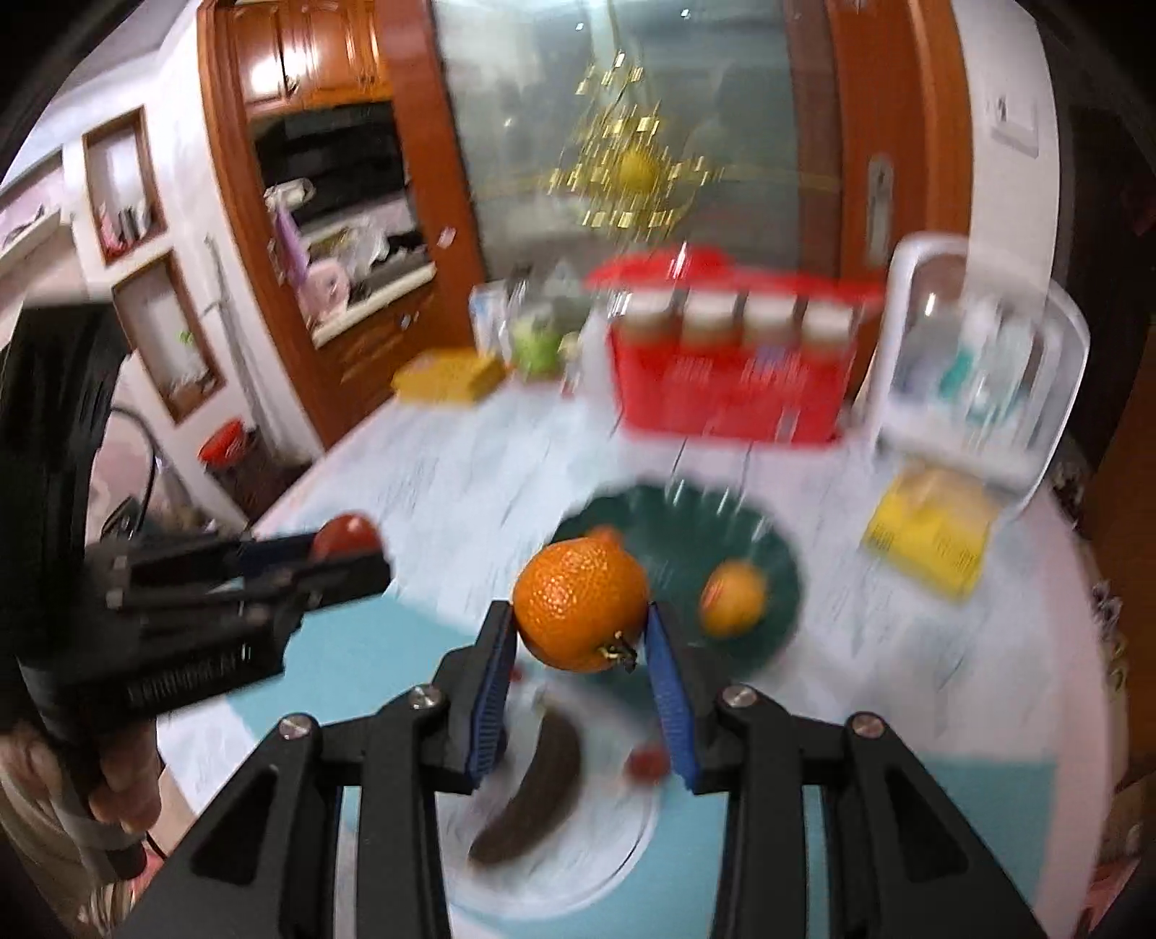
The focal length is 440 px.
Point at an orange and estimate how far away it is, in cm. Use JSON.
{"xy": [579, 594], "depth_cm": 10.7}
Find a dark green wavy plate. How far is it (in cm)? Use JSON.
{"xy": [680, 529], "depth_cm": 43.8}
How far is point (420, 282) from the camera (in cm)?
158.5
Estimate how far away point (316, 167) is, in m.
1.325
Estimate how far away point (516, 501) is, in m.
0.514
